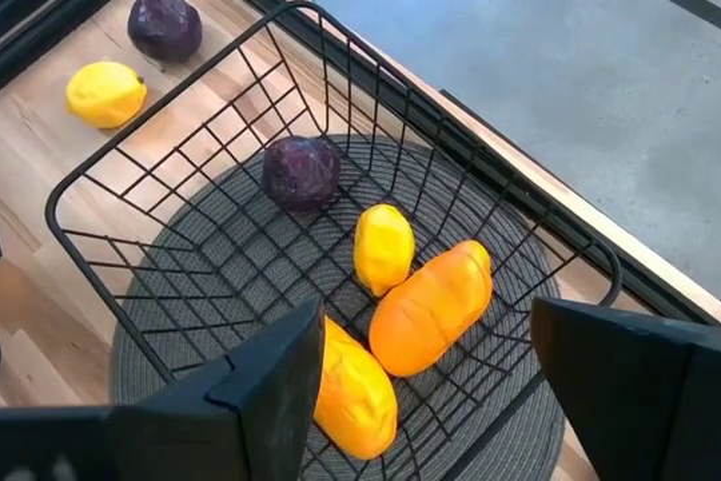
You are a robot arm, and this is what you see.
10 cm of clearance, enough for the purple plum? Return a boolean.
true
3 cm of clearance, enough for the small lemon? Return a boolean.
false
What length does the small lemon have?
6.8 cm
